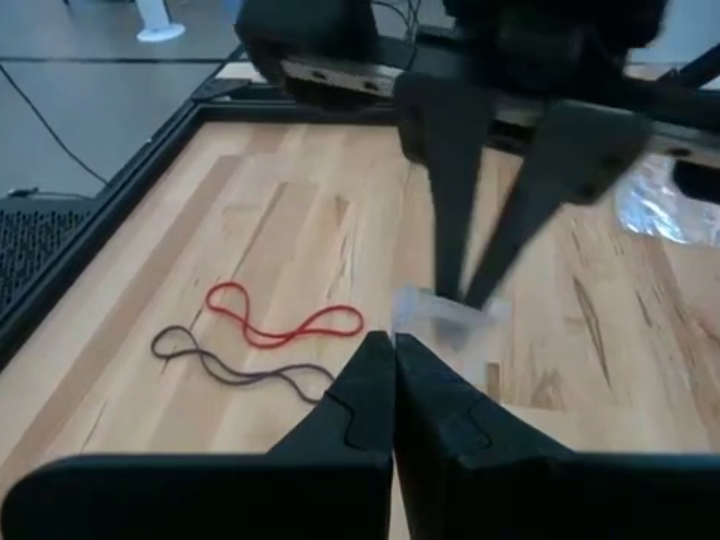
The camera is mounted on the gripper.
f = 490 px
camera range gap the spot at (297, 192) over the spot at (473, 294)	35.4 centimetres
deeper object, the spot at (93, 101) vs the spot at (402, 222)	the spot at (93, 101)
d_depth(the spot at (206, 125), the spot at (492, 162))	11.2 centimetres
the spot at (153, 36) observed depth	325.6 centimetres
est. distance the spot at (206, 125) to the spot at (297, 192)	20.8 centimetres
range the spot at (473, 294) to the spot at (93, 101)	302.7 centimetres
